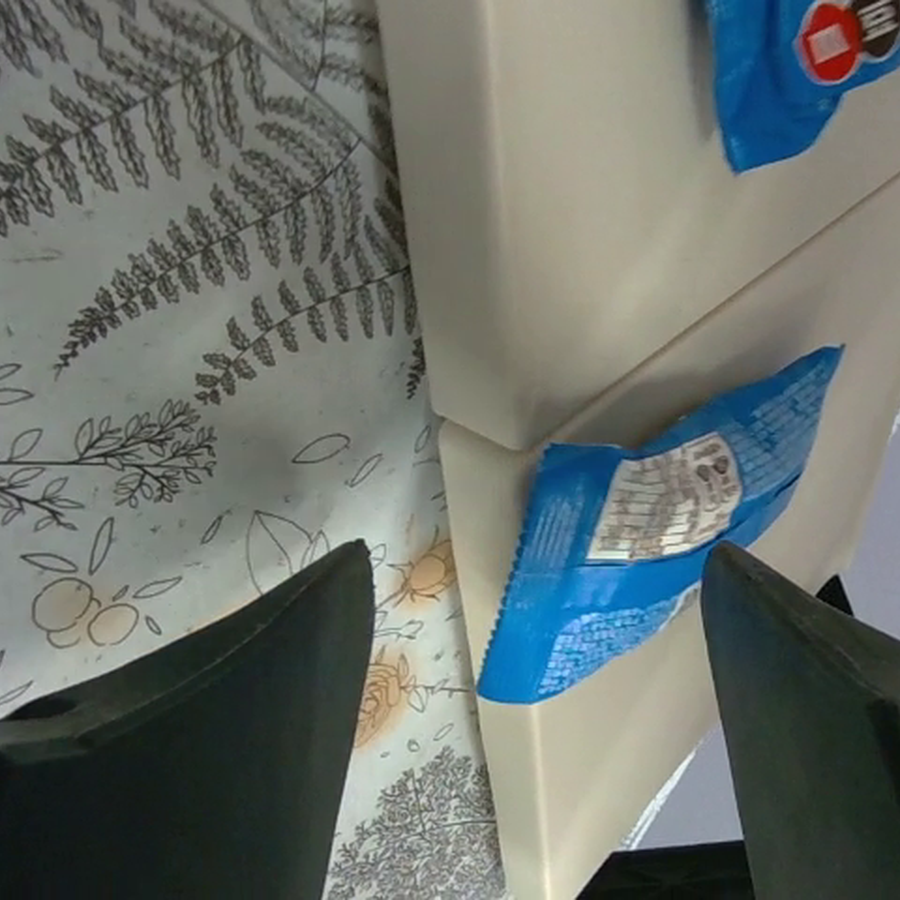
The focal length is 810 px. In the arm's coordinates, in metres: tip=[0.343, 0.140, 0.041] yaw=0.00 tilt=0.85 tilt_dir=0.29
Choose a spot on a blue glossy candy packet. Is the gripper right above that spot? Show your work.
Blue glossy candy packet: at (634, 510)
Where the gripper would land: (535, 558)
Offset right in the image ≈ 0.020 m
Offset up in the image ≈ 0.003 m
Image right, in the arm's axes = (cos(yaw), sin(yaw)) = (cos(0.00), sin(0.00)) = (1.000, 0.000)
Image up, in the arm's axes = (-sin(yaw), cos(yaw)) = (0.000, 1.000)
Move = offset right · image right + offset up · image up = 0.020 · (1.000, 0.000) + 0.003 · (0.000, 1.000) = (0.020, 0.003) m
Goal = tip + move = (0.343, 0.140) + (0.020, 0.003) = (0.363, 0.143) m
Length of the move = √(0.020² + 0.003²) = 0.02022 m
Lined up (within 0.02 m)? 0.02022 ≥ 0.02, so no
